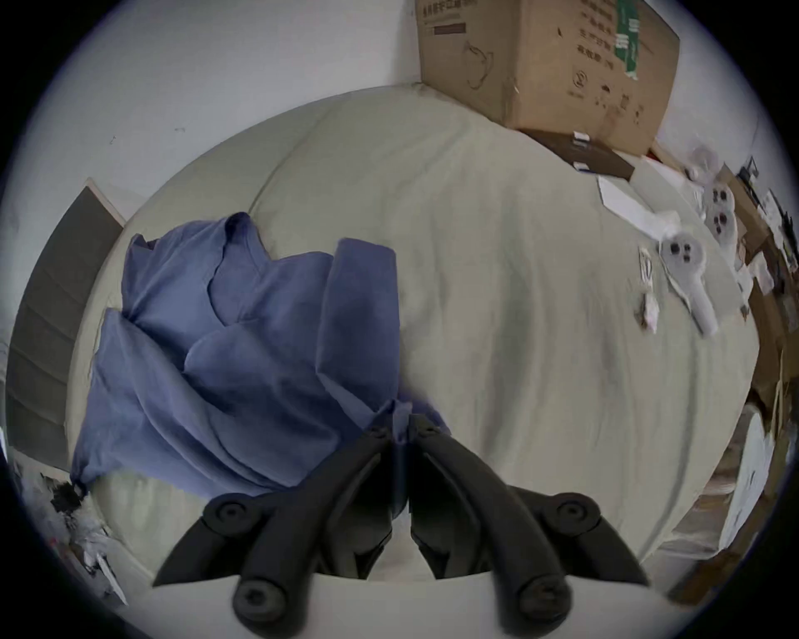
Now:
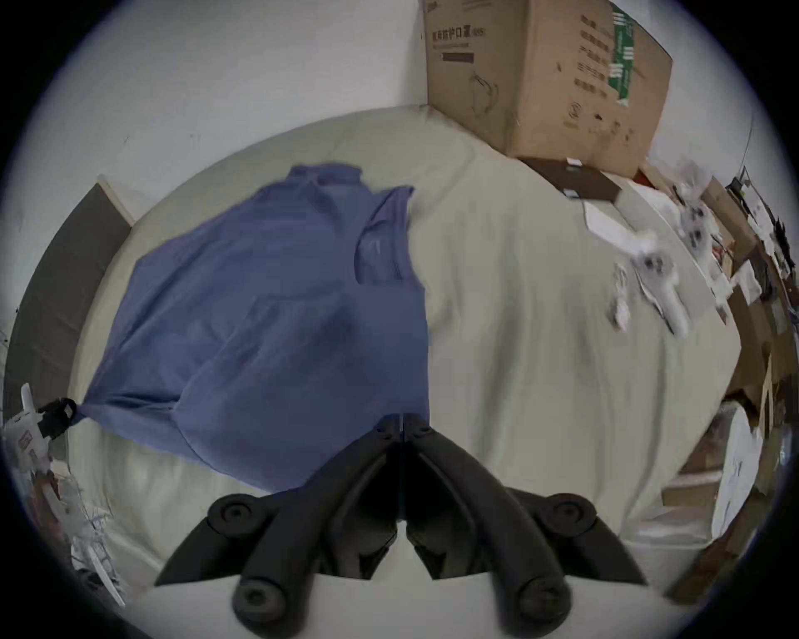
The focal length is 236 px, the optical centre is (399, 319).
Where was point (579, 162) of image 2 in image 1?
[587, 137]
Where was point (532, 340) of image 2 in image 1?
[545, 342]
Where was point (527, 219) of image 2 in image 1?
[534, 192]
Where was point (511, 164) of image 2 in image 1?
[512, 136]
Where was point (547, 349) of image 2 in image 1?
[564, 354]
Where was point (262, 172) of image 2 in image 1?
[243, 159]
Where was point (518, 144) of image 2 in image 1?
[518, 115]
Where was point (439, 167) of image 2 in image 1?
[430, 139]
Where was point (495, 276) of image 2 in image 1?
[496, 259]
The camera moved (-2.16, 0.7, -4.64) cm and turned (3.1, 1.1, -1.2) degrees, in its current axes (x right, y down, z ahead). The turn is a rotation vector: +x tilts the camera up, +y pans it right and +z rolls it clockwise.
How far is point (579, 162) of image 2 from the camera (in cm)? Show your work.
Match in image 1: (587, 137)
Lens distortion: too large to triangulate
Depth ≈ 37.5 cm
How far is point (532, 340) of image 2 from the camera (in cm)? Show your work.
Match in image 1: (545, 342)
Lens distortion: too large to triangulate
Depth ≈ 18.9 cm
